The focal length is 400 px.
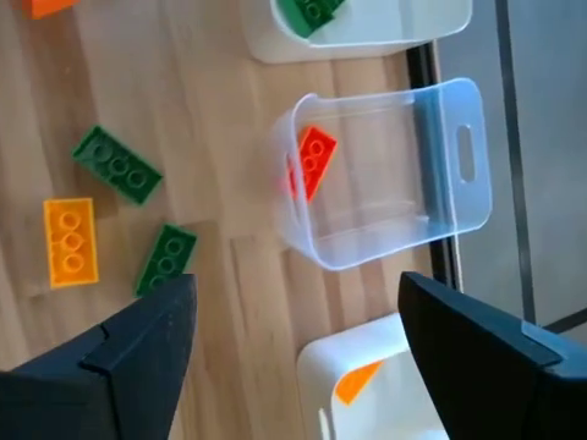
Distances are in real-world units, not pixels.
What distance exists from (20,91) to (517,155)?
78.55 inches

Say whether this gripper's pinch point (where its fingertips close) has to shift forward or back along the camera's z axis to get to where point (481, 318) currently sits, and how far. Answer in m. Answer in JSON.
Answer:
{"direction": "back", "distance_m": 0.030}

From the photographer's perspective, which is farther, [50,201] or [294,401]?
[294,401]

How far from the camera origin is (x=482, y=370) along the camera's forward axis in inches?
2.92

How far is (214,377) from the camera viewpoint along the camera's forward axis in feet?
1.183

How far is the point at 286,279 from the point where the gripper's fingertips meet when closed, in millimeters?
283

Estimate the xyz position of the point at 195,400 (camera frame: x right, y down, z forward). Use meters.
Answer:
(-0.090, 0.165, 0.353)

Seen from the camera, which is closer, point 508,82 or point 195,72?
point 195,72

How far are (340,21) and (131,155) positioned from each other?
24.9 cm

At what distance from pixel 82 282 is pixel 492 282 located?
6.117 feet

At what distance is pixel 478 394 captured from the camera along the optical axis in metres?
0.076

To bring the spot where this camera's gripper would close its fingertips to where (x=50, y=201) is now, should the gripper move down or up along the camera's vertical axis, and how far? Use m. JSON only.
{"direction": "up", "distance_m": 0.033}

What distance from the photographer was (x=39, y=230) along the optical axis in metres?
0.290

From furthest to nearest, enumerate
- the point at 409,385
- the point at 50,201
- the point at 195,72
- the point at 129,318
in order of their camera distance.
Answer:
the point at 409,385, the point at 195,72, the point at 50,201, the point at 129,318

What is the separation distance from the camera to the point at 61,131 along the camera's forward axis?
29.4 centimetres

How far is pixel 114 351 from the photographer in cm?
6.2

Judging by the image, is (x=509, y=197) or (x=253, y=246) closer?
(x=253, y=246)

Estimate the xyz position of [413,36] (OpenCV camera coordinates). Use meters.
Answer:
(0.124, -0.191, 0.418)

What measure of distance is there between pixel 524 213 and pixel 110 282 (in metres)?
1.989

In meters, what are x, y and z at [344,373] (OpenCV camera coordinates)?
(0.041, 0.127, 0.328)

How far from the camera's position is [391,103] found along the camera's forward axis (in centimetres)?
43.5

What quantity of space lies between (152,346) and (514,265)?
6.858 feet

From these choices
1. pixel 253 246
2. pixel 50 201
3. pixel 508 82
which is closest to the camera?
pixel 50 201

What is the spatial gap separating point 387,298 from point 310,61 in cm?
26.4

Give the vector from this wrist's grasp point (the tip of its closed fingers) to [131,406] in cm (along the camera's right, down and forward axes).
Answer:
(-3.0, 1.3, -4.5)

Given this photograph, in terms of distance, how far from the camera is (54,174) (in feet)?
0.962

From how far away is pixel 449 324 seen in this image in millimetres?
84
